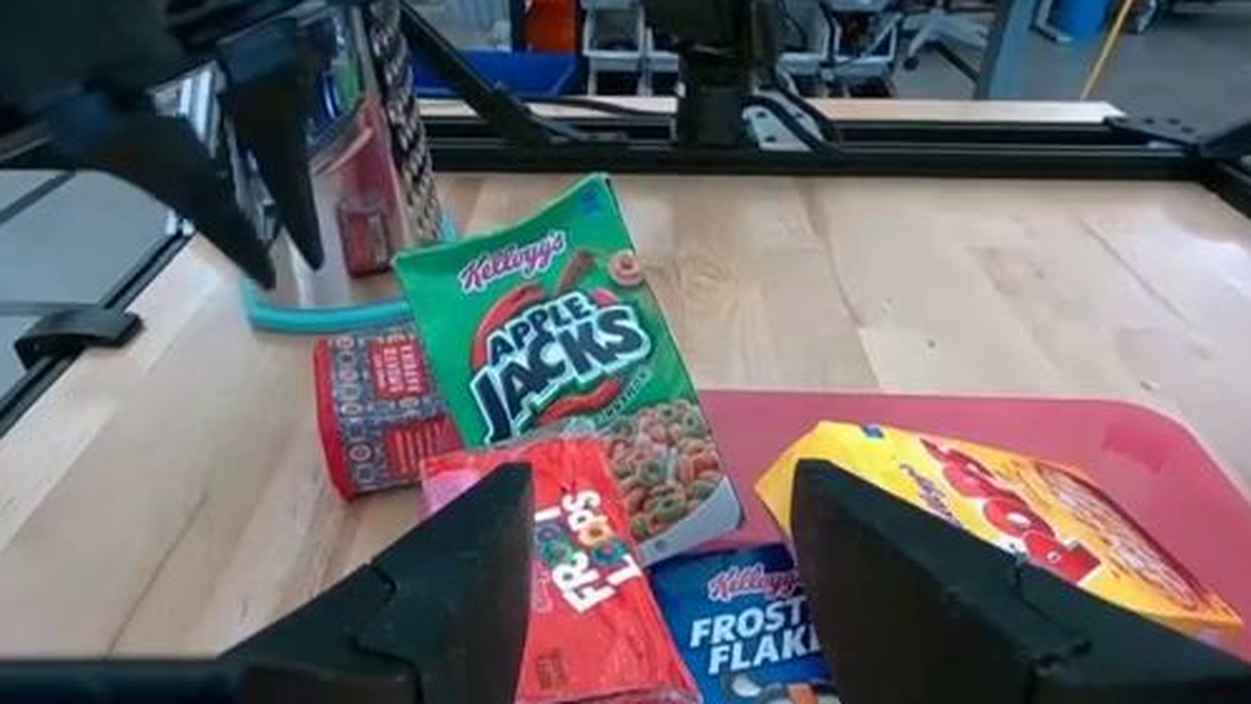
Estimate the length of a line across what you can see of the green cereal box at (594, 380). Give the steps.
Actual size ≈ 7.1 cm
Opposite edges: (462, 434), (674, 348)
Size in the image = sqrt((674 - 462)^2 + (434 - 348)^2) = 229 px
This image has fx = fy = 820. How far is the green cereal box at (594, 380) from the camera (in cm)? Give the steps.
Depth = focal length * actual size / size in the image = 820 * 7.1 / 229 = 25.4 cm
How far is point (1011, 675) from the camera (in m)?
0.061
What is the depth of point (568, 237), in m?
0.255
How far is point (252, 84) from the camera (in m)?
0.272
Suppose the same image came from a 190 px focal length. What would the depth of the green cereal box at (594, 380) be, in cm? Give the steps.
Depth = focal length * actual size / size in the image = 190 * 7.1 / 229 = 5.9 cm
